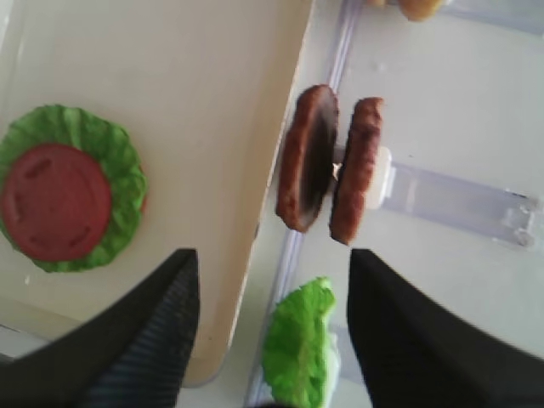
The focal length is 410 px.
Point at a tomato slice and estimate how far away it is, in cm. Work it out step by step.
Position in the image: (55, 200)
Edges: (55, 144), (55, 261)
Span in pixels = 261 − 144 = 117 px
True span ≈ 8.3 cm
Distance = focal length × true span / span in pixels = 410 × 8.3 / 117 = 29.1 cm
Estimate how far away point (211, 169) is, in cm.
31.5
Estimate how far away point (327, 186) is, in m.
0.292
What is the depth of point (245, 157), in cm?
31.3
